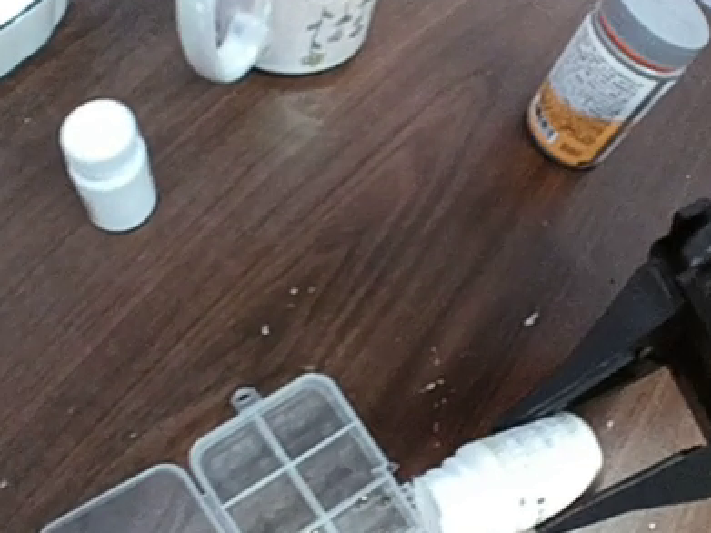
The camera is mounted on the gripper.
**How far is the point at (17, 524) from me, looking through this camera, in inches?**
Seen from the camera, the point at (17, 524) lies at a depth of 8.1 inches.

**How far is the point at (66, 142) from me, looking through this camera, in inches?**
Seen from the camera, the point at (66, 142) lies at a depth of 8.4 inches.

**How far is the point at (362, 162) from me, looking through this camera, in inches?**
Seen from the camera, the point at (362, 162) lies at a depth of 11.8 inches.

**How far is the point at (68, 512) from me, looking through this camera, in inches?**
Seen from the camera, the point at (68, 512) lies at a depth of 8.4 inches.

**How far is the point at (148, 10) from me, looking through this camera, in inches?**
Seen from the camera, the point at (148, 10) lies at a depth of 12.6 inches.

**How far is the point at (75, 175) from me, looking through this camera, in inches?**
Seen from the camera, the point at (75, 175) lies at a depth of 8.9 inches.

